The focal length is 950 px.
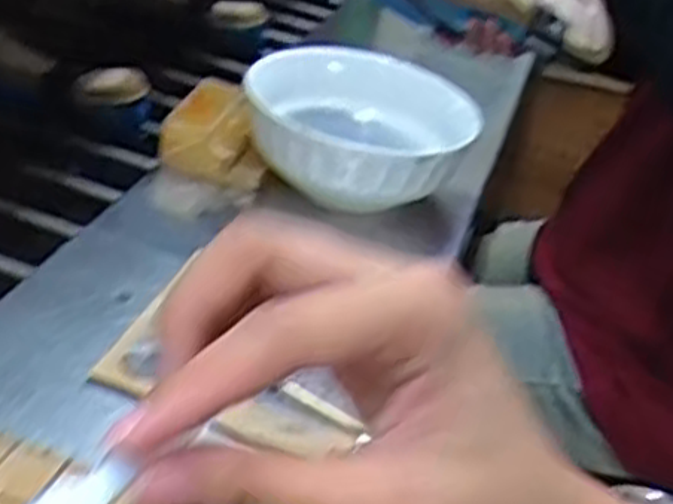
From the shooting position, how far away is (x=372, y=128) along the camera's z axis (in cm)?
79.9

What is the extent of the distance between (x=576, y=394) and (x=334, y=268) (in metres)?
0.57

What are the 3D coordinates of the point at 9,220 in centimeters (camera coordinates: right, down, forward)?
(-24.6, -2.4, 71.4)

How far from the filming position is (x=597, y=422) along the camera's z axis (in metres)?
0.79

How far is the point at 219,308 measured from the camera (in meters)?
0.24

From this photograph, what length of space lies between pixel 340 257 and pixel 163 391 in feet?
0.22

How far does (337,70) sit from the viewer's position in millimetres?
785

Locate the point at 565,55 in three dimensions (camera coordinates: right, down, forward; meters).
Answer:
(0.204, -0.175, 0.849)

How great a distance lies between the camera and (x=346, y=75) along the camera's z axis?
788mm

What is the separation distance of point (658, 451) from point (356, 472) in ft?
2.08

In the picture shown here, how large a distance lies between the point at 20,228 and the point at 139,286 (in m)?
0.17

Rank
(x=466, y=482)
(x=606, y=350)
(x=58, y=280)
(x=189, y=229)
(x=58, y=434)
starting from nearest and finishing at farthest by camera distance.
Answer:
(x=466, y=482) < (x=58, y=434) < (x=58, y=280) < (x=189, y=229) < (x=606, y=350)

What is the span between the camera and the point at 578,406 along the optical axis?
0.78 metres

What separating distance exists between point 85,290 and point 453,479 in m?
0.40

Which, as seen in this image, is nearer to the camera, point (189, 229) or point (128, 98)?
point (189, 229)

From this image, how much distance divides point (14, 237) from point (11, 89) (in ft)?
0.53

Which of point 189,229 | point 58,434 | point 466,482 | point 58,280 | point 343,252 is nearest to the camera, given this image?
point 466,482

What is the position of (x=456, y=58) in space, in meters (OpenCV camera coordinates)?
(0.156, -0.251, 1.235)

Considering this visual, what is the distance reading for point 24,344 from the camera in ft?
1.72

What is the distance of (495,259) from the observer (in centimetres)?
111.7

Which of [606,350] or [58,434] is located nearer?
[58,434]

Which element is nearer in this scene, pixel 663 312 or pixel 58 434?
pixel 58 434

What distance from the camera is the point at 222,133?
73.0 centimetres
